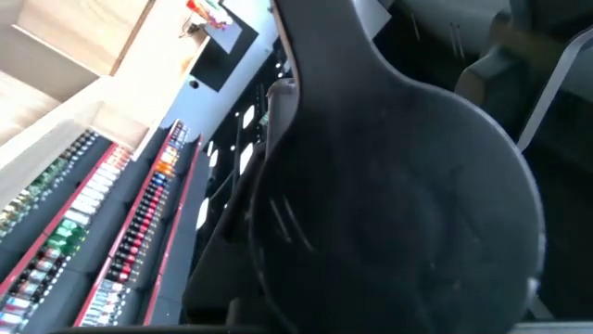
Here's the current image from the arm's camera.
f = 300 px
**What is the distance between the camera and the surface at (547,50) in centimetres?**
Estimated at 17.3 cm.

**Depth to the surface at (543,66), please. (in centimetres)**
It's roughly 17.5 cm from the lens.

**What is the distance between the camera and the surface at (517,53) in centimetres?**
Approximately 18.7 cm.

**how far away is the surface at (529,32) from the camera in this shot
(in centimetres)**
Somewhere near 18.0 cm.

**How distant is the surface at (517,53) from the surface at (529,32) in centimetres?**
About 1.2 cm, straight-line.

**Quick check: how far is the surface at (543,66) from the surface at (547,50) in centimetres?**
My estimate is 0.9 cm.

